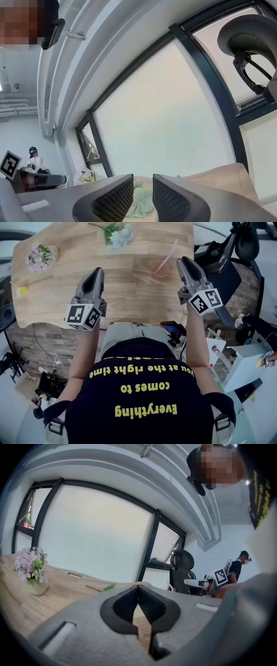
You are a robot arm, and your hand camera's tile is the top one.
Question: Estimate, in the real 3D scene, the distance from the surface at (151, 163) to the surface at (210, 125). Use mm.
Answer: 702 mm

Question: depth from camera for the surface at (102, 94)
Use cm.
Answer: Its depth is about 137.8 cm.

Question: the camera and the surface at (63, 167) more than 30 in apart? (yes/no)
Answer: Yes.

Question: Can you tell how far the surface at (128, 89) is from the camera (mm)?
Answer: It's 1151 mm away.

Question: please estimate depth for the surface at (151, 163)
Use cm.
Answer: It's about 95.5 cm away.

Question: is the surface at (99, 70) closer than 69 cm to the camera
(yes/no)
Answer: No.

